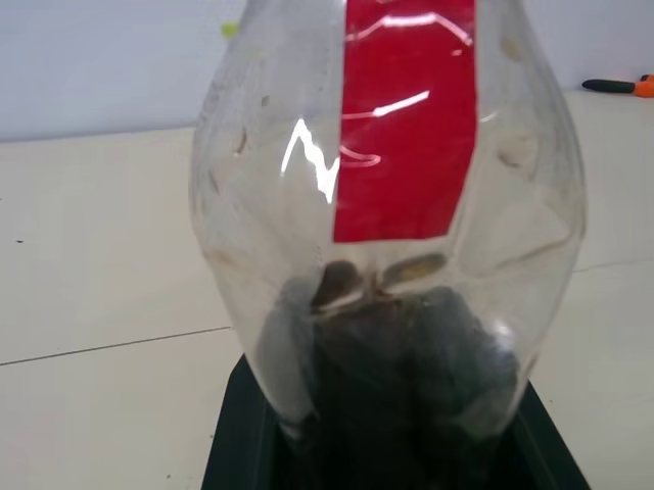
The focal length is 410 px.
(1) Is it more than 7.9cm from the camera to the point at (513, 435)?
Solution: No.
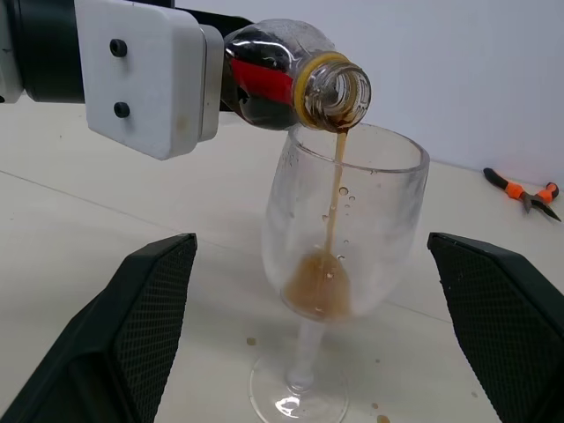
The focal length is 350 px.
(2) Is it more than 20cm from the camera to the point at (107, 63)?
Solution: No.
